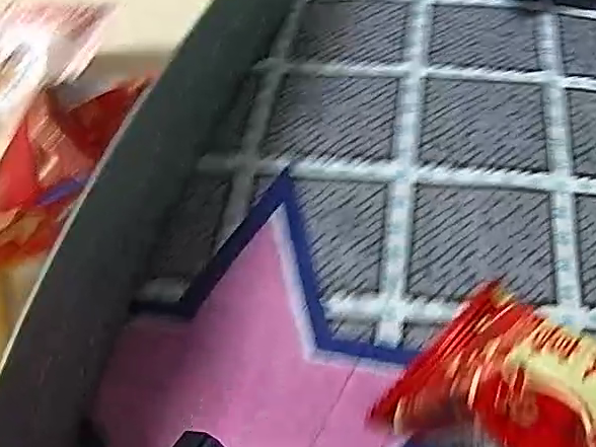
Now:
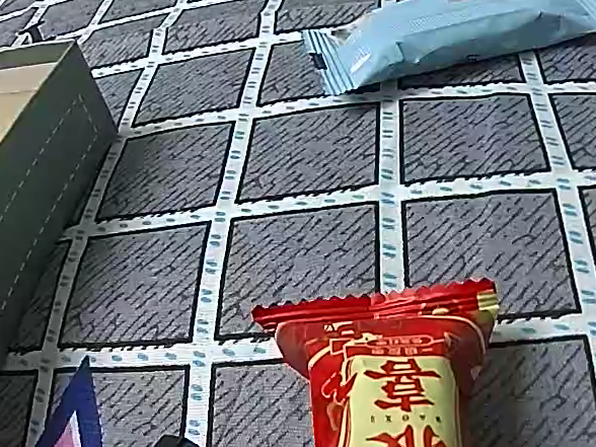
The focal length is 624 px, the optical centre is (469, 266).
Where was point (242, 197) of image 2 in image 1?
[430, 61]
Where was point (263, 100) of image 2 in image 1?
out of view
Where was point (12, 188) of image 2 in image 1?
[236, 13]
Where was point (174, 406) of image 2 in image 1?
[376, 210]
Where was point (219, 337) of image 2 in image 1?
[420, 161]
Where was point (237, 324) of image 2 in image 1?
[435, 154]
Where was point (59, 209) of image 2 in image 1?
[252, 45]
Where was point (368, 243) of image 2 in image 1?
[539, 113]
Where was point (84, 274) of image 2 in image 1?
[282, 100]
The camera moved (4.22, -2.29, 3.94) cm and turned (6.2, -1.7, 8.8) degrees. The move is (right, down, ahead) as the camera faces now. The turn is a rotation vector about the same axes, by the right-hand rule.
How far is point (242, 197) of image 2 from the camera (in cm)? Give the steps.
Match in image 1: (430, 61)
Lens distortion: too large to triangulate
Depth by eye ≈ 14.8 cm
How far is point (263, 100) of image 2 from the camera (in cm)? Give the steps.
Match in image 1: out of view, so can't triangulate
Depth by eye ≈ 17.1 cm
